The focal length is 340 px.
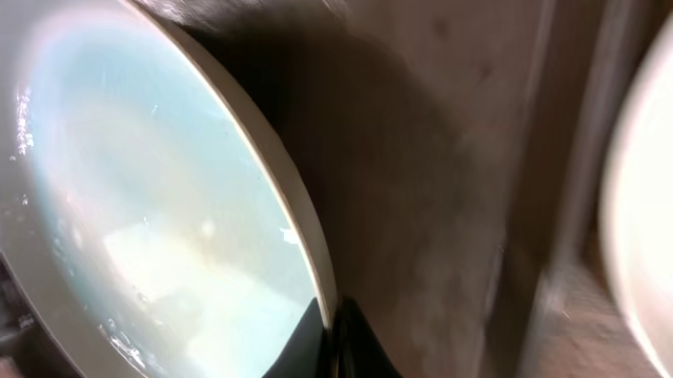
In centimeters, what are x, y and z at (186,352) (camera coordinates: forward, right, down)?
(14.7, -6.4, 7.1)

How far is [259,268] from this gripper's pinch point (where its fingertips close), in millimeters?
36

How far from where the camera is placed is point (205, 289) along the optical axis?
13.4cm

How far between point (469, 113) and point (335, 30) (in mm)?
50

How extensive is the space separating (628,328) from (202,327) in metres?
0.154

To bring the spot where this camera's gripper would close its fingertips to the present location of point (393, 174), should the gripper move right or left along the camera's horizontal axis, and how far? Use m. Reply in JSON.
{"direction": "right", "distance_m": 0.021}

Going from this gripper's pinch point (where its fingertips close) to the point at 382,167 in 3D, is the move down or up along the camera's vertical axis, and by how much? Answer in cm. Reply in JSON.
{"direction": "up", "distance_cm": 4.2}

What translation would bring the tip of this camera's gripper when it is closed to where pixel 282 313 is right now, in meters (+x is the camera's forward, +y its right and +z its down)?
(0.024, -0.018, 0.009)

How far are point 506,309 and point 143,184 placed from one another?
0.141 meters

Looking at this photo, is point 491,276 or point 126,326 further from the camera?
point 126,326

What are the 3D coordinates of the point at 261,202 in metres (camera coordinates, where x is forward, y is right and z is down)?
(0.110, -0.023, 0.005)

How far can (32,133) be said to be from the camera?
0.140m

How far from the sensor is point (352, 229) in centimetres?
13.0

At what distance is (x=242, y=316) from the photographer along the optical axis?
129 millimetres

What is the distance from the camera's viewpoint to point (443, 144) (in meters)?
0.111

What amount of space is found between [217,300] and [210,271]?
0.041 ft

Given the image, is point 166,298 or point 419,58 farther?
point 166,298

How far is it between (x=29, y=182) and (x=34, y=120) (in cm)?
3.0

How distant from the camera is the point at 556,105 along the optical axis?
0.097m

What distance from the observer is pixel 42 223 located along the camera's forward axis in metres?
0.154

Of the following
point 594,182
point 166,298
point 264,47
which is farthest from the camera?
point 166,298

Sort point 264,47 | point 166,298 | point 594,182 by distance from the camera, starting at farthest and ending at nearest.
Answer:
point 166,298 → point 264,47 → point 594,182

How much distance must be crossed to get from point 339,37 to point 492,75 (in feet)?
0.161

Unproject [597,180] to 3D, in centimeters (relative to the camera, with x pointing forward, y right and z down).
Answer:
(9.9, 7.8, -0.2)

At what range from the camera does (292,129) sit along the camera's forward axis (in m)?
0.126

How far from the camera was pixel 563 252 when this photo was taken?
0.357 ft
